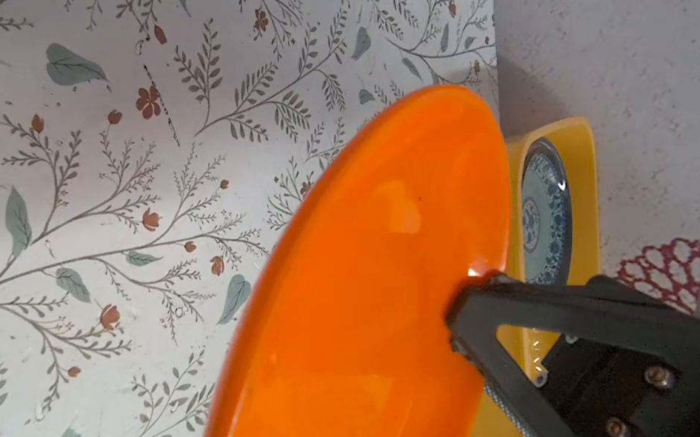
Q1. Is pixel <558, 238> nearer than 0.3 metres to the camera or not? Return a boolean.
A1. false

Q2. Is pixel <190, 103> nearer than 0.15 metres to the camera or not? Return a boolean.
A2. false

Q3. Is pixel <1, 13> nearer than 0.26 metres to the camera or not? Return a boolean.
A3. true

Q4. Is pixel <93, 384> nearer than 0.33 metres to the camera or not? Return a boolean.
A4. true

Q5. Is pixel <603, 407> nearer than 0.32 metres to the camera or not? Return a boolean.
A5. true

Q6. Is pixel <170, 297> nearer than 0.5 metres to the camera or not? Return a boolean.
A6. true

